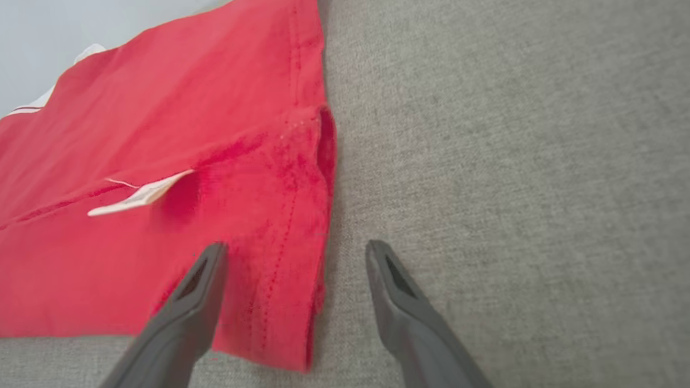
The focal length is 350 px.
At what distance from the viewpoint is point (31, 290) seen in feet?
0.526

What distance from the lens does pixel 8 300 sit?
0.164 metres

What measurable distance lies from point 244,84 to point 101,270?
0.386 feet

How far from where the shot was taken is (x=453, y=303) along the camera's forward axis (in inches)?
3.74

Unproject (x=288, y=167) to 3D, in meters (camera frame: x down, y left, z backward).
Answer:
(-0.010, 0.022, -0.136)

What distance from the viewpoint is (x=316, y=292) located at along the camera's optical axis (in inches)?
4.37

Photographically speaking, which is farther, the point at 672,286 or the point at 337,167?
the point at 337,167

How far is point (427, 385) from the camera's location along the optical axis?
64 mm

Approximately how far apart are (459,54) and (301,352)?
0.405 ft

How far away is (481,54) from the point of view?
0.141 metres

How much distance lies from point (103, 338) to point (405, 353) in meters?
0.137

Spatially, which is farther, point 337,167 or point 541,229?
point 337,167

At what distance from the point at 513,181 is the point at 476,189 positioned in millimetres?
10

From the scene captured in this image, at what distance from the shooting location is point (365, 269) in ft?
0.352

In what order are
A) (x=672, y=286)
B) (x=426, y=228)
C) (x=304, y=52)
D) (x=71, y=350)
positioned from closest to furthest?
(x=672, y=286), (x=426, y=228), (x=71, y=350), (x=304, y=52)

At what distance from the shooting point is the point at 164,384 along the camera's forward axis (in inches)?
2.39

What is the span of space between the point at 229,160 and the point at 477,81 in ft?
0.330

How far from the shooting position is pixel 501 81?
130 mm

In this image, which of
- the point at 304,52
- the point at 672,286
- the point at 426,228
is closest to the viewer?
the point at 672,286

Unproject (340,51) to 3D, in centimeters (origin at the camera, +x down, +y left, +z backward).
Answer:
(-6.7, 0.3, -17.6)

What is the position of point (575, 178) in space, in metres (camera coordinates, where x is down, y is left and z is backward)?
(-0.004, -0.063, -0.102)

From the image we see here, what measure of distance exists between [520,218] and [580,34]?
73 mm
